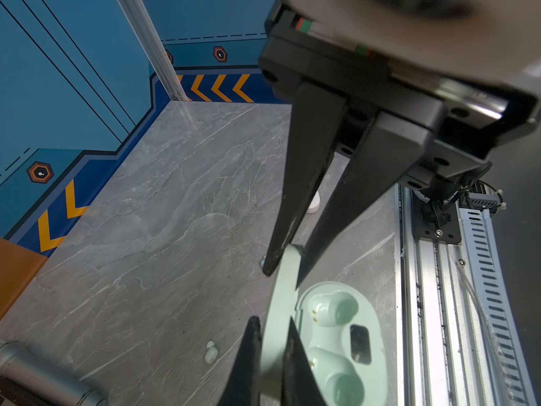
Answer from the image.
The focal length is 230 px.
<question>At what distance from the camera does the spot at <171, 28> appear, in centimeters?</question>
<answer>65.5</answer>
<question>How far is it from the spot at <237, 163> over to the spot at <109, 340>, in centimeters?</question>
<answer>40.7</answer>
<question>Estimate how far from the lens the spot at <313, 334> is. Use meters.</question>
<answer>0.103</answer>
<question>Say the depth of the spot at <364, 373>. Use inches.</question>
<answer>3.6</answer>
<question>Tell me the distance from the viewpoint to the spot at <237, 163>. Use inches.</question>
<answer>22.4</answer>
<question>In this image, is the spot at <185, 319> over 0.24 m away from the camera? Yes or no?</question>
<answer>Yes.</answer>
